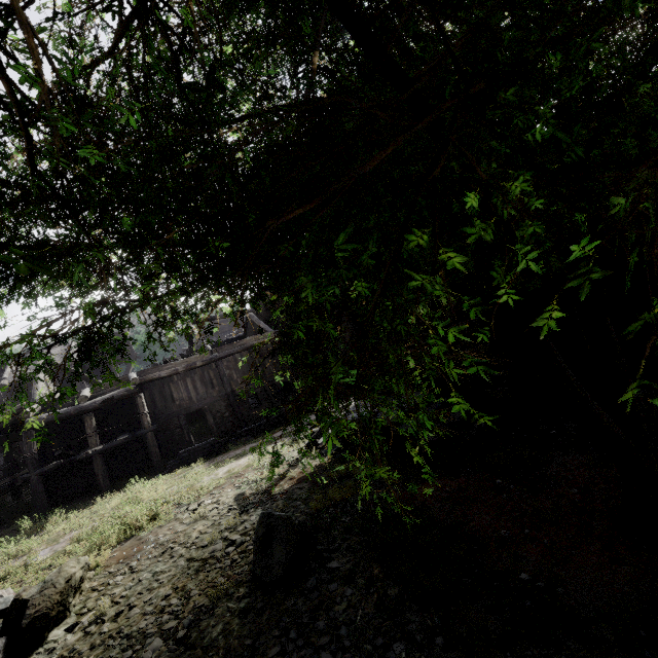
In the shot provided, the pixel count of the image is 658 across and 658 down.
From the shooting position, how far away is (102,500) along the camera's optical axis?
46.0 feet

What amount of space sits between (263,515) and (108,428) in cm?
1625

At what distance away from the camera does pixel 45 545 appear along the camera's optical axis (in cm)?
1038

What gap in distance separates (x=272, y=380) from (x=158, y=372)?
7.17m

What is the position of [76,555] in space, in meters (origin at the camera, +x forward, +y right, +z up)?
(8.91, -6.84, -6.14)

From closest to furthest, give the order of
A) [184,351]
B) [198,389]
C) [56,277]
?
[56,277], [198,389], [184,351]

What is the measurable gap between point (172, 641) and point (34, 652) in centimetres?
259

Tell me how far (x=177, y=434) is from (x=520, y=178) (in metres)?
22.0

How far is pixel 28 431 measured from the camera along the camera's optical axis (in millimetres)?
14914

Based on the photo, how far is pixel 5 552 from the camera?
399 inches

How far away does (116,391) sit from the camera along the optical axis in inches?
663

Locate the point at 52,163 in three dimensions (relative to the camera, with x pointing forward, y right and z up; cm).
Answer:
(122, -103, 61)

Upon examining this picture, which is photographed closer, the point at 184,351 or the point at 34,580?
the point at 34,580

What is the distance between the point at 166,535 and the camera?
8688mm

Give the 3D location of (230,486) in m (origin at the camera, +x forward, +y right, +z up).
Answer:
(11.06, -3.30, -5.31)

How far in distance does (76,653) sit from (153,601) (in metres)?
1.14

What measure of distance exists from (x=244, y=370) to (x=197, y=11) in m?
19.5

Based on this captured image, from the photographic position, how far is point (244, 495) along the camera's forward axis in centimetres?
980

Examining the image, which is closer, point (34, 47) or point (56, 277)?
point (34, 47)

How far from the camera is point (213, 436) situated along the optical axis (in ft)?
67.1

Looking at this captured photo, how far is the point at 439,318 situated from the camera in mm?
10117

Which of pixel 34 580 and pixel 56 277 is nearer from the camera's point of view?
pixel 56 277

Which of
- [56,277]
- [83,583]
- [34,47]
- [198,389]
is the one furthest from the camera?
[198,389]
